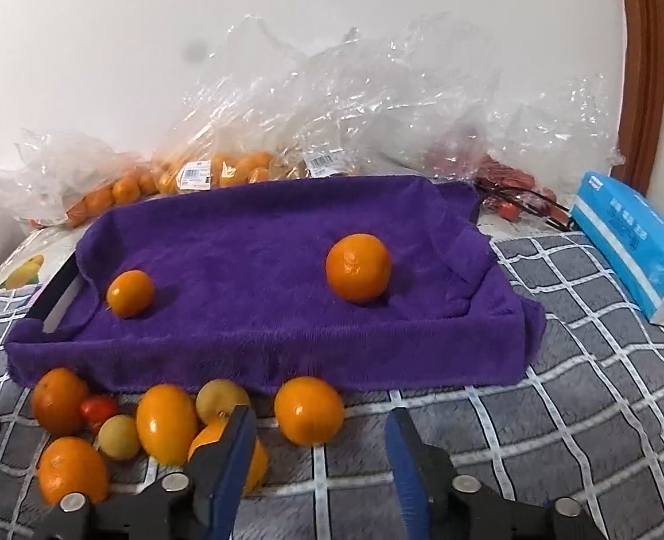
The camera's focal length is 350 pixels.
The depth of the spot at x=166, y=115 is 44.8 cm.
The spot at x=341, y=200 appears at a camera distance of 32.9 cm.
Comparing the spot at x=191, y=321 with the spot at x=68, y=135, the nearer to the camera is the spot at x=191, y=321.
The spot at x=152, y=446 lies at roughly 13.0 cm from the camera.
